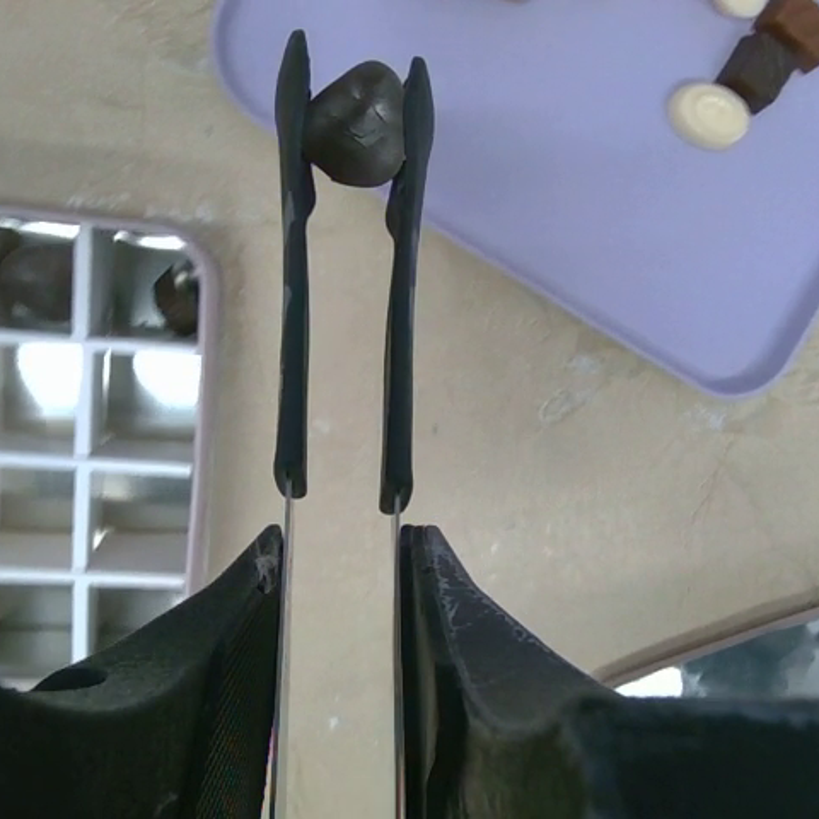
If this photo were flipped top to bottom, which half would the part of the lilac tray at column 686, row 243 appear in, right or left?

right

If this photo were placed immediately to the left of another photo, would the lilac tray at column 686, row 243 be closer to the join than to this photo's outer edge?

yes

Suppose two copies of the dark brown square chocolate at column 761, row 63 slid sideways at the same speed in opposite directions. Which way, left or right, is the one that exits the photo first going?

right

